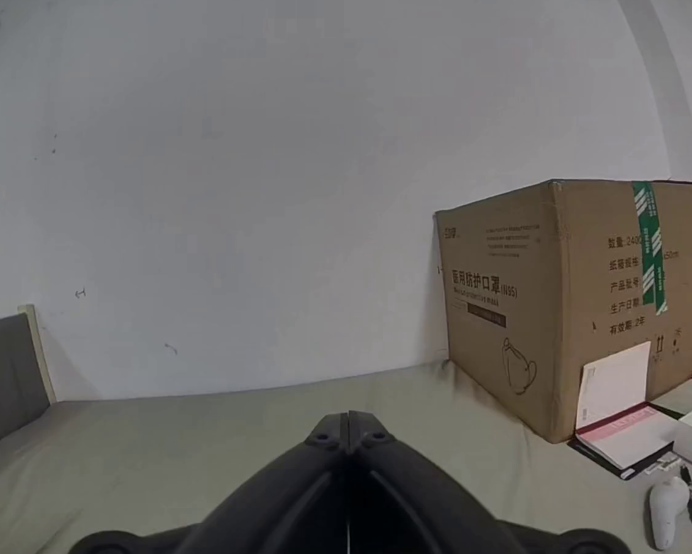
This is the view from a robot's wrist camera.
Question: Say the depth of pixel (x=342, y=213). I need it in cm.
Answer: 107.6

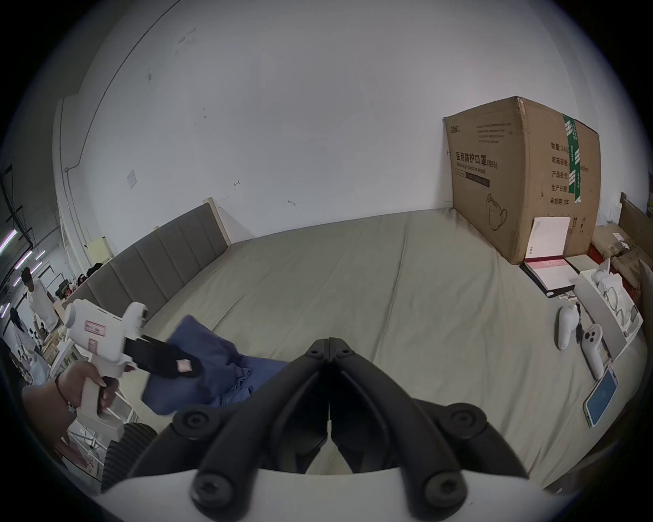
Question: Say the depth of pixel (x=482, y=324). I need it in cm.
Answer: 30.9

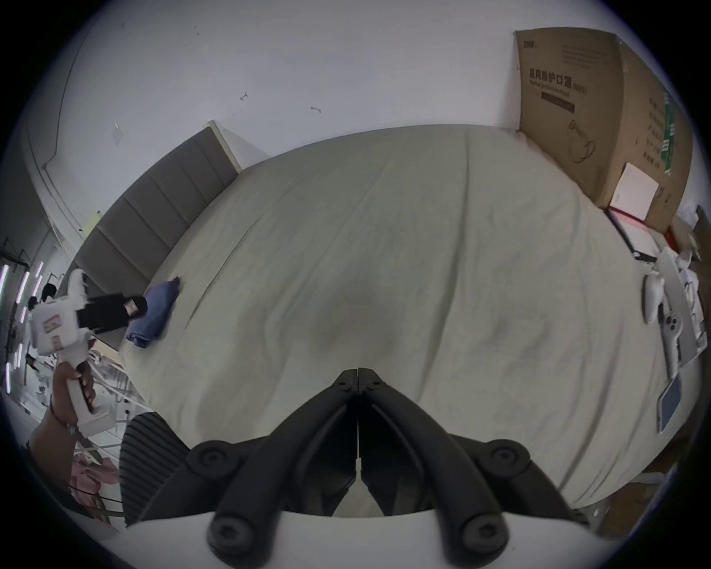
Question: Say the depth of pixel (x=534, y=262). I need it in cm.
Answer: 24.7

